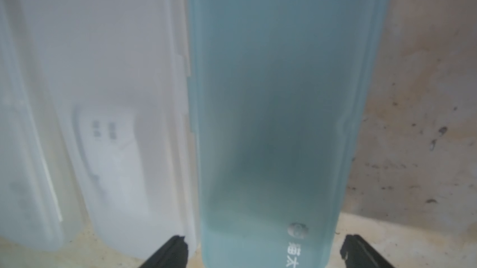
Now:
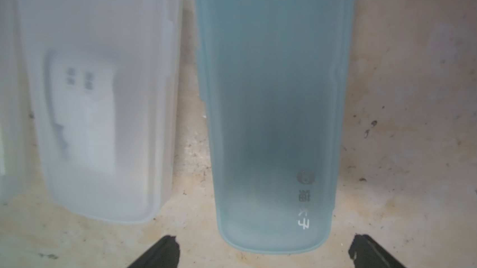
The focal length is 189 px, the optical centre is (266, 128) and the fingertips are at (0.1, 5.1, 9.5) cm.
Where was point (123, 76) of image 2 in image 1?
[142, 120]
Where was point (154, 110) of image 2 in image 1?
[177, 149]
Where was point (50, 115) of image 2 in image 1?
[86, 167]
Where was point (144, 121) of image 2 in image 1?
[168, 162]
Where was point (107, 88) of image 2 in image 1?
[130, 136]
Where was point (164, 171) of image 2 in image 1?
[195, 209]
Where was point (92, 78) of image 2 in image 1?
[115, 128]
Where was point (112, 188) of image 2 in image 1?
[150, 229]
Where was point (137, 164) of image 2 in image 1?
[169, 205]
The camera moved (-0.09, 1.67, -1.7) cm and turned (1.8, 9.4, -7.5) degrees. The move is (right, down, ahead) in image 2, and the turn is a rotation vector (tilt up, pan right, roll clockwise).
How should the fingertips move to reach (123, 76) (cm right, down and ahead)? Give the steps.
Same point in image 1: (142, 120)
Lens distortion: small
Corrected for the turn = (142, 120) rotated by (-1.8, -9.4, 7.5) degrees = (94, 105)
Parallax in x = 94 - 123 = -29 px
Pixels from centre = 94 - 266 = -172 px
Depth = (focal length * move right - pixels from centre * move ahead) / parallax = (189 * (-0.09) - (-172) * (-1.7)) / (-29) = (-17.01 - 292.4) / (-29) = -309.41 / (-29) = 10.7 cm
Right of the camera ~ -8.1 cm
Down from the camera ~ -2.7 cm
Offset = (right, down, depth) - fingertips = (-8.1, -2.7, 10.7) - (0.1, 5.1, 9.5) = (-8.2, -7.8, 1.2) cm
Between the fingers? no
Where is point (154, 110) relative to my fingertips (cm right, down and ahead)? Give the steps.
Same point in image 1: (177, 149)
Lens distortion: small
Corrected for the turn = (177, 149) rotated by (-1.8, -9.4, 7.5) degrees = (133, 142)
Parallax in y = 142 - 110 = 32 px
Pixels from centre = 142 - 128 = 14 px
Depth = (focal length * move down - pixels from centre * move ahead) / parallax = (189 * 1.67 - 14 * (-1.7)) / 32 = (315.63 - (-23.8)) / 32 = 339.43 / 32 = 10.6 cm
Right of the camera = (x - centre x) * depth / focal length = (154 - 266) * 10.6 / 189 = -6.3 cm
Down from the camera = (y - centre y) * depth / focal length = (110 - 128) * 10.6 / 189 = -1.0 cm
Offset = (right, down, depth) - fingertips = (-6.3, -1.0, 10.6) - (0.1, 5.1, 9.5) = (-6.4, -6.1, 1.1) cm
Between the fingers? no
